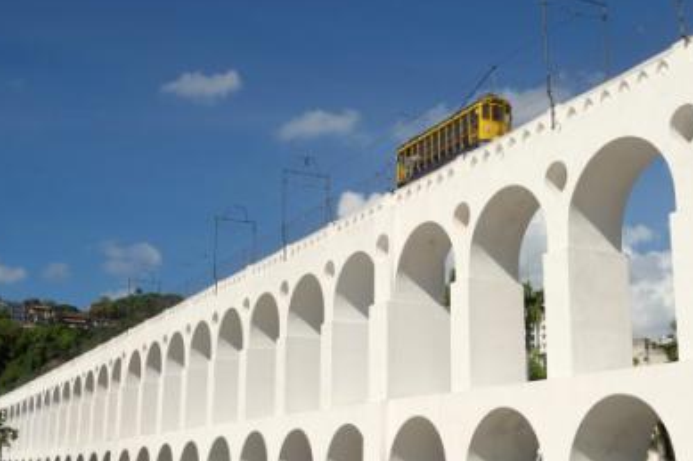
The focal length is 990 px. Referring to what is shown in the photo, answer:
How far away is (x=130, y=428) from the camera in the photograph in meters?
54.4

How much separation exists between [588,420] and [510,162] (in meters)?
7.13

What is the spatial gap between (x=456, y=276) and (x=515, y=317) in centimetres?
192

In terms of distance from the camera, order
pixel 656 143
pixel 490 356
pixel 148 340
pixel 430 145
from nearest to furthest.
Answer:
pixel 656 143 < pixel 490 356 < pixel 430 145 < pixel 148 340

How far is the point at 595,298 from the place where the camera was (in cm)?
2272

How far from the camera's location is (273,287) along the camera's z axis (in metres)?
37.8

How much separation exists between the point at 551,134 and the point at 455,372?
6.75 meters

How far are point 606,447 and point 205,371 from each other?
27491 mm

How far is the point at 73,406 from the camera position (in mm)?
67196

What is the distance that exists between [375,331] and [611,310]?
883 centimetres

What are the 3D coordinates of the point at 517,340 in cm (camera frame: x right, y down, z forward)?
(458, 296, 2630)

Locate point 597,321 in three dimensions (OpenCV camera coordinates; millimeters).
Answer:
(5787, 2094, 22558)

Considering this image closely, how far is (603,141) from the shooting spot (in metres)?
21.8

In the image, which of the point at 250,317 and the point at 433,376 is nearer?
the point at 433,376

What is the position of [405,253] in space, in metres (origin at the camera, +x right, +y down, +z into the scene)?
(1.75, 0.69, 29.46)

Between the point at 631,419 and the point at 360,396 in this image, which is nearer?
the point at 631,419

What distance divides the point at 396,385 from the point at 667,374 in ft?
37.3

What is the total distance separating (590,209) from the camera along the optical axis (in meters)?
22.8

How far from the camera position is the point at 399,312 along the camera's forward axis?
1158 inches

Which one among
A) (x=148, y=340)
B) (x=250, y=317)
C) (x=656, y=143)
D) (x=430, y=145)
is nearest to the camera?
(x=656, y=143)

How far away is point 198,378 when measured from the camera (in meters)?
45.7

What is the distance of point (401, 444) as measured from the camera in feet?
91.9

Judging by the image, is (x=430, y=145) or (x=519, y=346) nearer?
(x=519, y=346)
